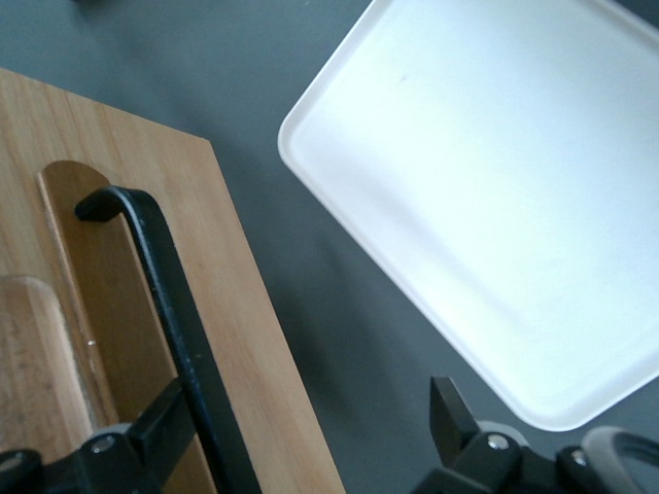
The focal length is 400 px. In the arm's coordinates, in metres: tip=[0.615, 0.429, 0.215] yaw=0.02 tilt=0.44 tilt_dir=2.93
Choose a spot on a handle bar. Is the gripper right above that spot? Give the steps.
Handle bar: pixel (166, 298)
Going straight down, the gripper lands at: (430, 296)
Offset right in the image ≈ -0.033 m
Offset up in the image ≈ 0.038 m
Image right, in the arm's axes = (cos(yaw), sin(yaw)) = (cos(0.02), sin(0.02)) = (1.000, 0.020)
Image up, in the arm's axes = (-sin(yaw), cos(yaw)) = (-0.020, 1.000)
Move = offset right * image right + offset up * image up = -0.033 * (1.000, 0.020) + 0.038 * (-0.020, 1.000) = (-0.034, 0.037) m
Goal = tip + move = (0.615, 0.429) + (-0.034, 0.037) = (0.581, 0.466) m
Distance to move = sqrt((-0.034)^2 + 0.037^2) = 0.050 m
Lined up (within 0.02 m)? 0.050 >= 0.02, so no
